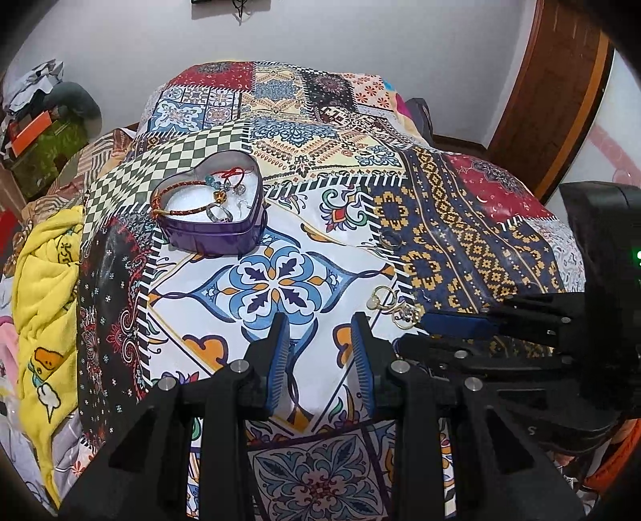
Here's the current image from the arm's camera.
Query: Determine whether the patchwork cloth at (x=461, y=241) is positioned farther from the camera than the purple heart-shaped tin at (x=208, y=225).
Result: yep
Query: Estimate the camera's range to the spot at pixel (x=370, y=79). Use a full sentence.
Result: The spot at pixel (x=370, y=79) has a depth from the camera of 0.632 m.
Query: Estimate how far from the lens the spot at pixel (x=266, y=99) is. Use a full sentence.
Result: In this image, the depth of the spot at pixel (x=266, y=99) is roughly 0.506 m.
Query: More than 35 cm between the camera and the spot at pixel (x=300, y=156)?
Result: nope
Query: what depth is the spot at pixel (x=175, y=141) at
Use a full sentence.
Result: The distance between the lens and the spot at pixel (x=175, y=141) is 0.244 m.
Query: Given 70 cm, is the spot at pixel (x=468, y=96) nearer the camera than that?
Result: nope
